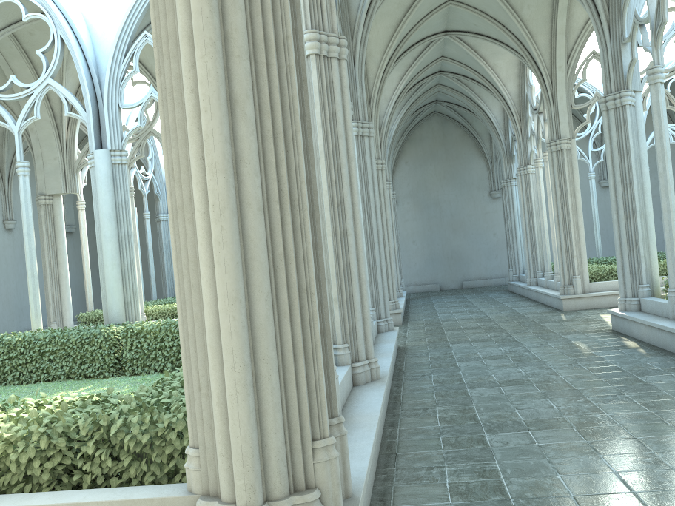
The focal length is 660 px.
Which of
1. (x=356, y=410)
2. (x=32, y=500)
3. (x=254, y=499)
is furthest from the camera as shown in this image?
(x=356, y=410)

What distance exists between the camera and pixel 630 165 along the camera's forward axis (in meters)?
10.9

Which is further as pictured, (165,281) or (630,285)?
(165,281)

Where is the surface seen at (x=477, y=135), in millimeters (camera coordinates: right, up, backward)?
(5929, 5016, -27762)

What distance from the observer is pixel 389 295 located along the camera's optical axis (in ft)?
52.7

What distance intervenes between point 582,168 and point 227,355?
2752cm

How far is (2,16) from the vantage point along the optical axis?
1348 cm

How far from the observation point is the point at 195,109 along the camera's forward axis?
3.08m

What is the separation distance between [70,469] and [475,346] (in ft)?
27.2

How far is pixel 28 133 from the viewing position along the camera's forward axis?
17.1 m

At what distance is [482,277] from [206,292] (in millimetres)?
26208

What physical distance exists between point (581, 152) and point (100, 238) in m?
18.0

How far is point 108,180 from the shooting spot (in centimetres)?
1195

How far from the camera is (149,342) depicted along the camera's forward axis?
439 inches

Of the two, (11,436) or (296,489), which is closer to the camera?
(296,489)

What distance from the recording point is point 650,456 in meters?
4.82

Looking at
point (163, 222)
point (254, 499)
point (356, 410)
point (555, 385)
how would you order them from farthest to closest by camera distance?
point (163, 222) → point (555, 385) → point (356, 410) → point (254, 499)

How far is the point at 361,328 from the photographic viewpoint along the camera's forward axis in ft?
22.8

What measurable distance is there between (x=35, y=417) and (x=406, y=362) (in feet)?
22.7

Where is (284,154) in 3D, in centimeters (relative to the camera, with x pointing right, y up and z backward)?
(-25, 47, -317)

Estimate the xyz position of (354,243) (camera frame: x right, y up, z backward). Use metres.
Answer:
(0.18, 0.11, -6.98)

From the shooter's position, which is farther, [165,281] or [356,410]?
[165,281]

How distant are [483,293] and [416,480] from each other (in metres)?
19.9
